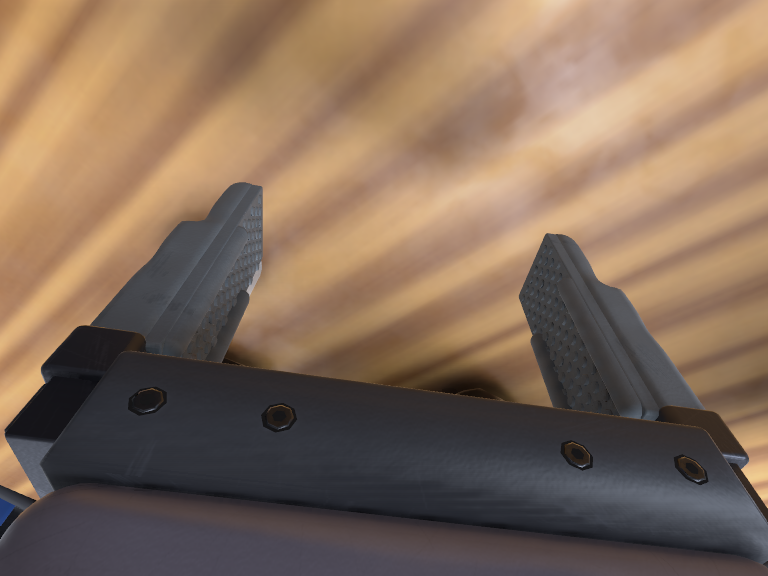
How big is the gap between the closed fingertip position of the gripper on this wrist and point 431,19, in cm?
9.6

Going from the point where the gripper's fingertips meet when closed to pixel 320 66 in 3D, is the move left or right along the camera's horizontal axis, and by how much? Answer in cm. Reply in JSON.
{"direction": "left", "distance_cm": 3.3}

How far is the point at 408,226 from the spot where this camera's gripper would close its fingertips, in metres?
0.083

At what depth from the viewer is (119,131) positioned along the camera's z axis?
0.214 m

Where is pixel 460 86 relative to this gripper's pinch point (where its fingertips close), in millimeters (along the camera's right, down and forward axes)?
(27, -72, 36)

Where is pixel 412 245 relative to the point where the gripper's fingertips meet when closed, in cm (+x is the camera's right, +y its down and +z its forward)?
(1.0, -0.8, 8.8)

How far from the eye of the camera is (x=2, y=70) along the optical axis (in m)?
0.200

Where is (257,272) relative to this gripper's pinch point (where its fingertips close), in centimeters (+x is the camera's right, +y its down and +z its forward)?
(-7.8, 0.6, 9.8)

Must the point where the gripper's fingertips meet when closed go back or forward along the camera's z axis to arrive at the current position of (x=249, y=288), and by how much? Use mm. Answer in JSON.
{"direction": "forward", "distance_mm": 87}

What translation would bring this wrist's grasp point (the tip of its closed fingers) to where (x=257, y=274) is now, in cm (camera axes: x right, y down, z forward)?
(-7.8, 0.7, 9.9)

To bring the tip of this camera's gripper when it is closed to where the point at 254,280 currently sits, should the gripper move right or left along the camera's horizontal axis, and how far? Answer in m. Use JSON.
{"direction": "left", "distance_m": 0.079}

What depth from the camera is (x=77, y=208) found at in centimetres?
24.3

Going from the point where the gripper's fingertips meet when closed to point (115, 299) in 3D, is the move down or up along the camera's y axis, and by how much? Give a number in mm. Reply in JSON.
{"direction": "down", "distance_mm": 17}

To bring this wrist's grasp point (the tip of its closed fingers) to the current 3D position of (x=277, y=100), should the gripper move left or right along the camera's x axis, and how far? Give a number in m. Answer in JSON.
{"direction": "left", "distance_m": 0.054}

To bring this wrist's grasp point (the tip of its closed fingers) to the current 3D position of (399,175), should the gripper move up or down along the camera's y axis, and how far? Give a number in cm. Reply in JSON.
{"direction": "up", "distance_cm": 4.1}

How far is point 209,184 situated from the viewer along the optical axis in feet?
0.746

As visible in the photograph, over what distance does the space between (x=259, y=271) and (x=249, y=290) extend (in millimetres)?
18

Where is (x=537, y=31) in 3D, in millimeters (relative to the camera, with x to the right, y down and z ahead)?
(61, -102, 174)
